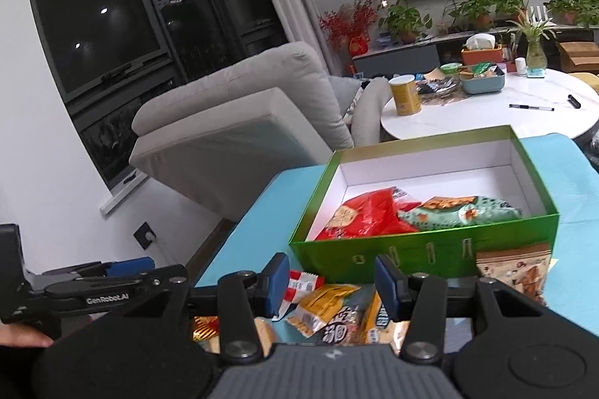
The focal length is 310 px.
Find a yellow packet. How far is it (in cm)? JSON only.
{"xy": [324, 305], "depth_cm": 27.9}
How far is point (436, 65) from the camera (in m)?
2.12
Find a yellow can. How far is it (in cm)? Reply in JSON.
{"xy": [405, 94], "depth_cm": 91.1}
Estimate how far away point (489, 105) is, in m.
0.82
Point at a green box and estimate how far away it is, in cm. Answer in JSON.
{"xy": [428, 255], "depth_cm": 28.0}
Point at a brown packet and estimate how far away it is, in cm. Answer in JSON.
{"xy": [515, 272], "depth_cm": 23.1}
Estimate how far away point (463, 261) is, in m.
0.27
